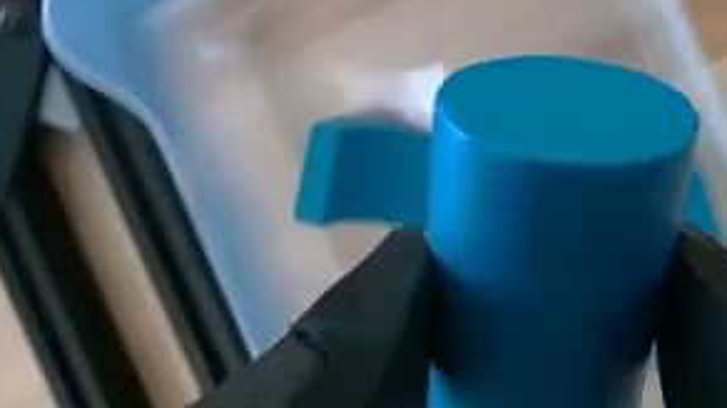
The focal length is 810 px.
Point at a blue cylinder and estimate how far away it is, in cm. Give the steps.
Location: (566, 133)
Edges: (443, 296), (651, 320)
Size in pixels = √((651 − 443)² + (320 − 296)²) = 209 px
Physical size ≈ 2.5 cm
Depth = focal length × physical size / size in pixels = 810 × 2.5 / 209 = 9.7 cm
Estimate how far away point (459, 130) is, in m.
0.090
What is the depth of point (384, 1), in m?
0.256
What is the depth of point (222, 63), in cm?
27.1
